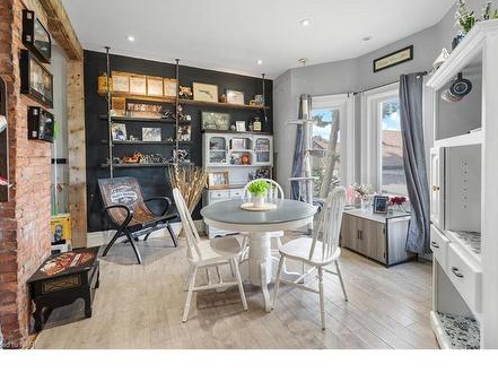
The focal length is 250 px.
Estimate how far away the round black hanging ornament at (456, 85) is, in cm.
162.7
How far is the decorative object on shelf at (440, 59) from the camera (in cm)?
176.2
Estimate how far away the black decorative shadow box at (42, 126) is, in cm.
183.3
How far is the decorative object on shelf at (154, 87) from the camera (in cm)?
384.2
